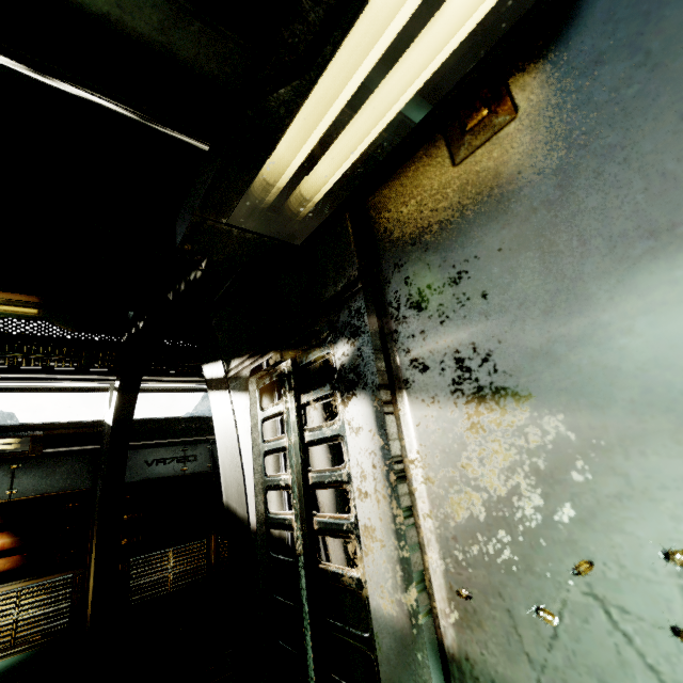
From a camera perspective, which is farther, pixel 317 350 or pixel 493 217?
pixel 317 350

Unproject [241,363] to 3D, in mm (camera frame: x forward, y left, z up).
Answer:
(1481, 433, -95)

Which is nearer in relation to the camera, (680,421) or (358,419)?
(680,421)

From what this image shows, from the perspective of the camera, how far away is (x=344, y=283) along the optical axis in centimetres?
96

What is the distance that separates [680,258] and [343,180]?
751 millimetres

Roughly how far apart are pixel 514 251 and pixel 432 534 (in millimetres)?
581

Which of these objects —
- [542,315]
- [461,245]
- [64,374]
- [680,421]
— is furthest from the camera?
[64,374]

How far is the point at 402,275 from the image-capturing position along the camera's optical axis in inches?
32.7

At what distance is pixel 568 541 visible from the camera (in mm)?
519

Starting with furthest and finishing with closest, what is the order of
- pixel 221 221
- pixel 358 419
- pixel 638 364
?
pixel 221 221
pixel 358 419
pixel 638 364

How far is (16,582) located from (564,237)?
7889 mm

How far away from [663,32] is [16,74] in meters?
1.63

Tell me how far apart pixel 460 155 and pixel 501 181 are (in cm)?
13

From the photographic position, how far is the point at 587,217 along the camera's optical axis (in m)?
0.54

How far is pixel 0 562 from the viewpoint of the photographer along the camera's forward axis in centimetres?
510

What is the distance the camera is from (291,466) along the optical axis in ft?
3.76

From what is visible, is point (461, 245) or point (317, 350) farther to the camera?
point (317, 350)

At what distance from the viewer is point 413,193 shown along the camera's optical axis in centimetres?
83

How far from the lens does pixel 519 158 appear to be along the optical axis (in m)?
0.63

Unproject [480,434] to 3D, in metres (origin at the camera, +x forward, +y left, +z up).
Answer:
(0.64, -0.26, -0.18)

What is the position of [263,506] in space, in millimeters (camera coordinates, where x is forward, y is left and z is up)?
(1275, 293, -616)

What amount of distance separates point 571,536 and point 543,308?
354 millimetres

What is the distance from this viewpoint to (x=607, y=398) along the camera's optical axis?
1.63 feet
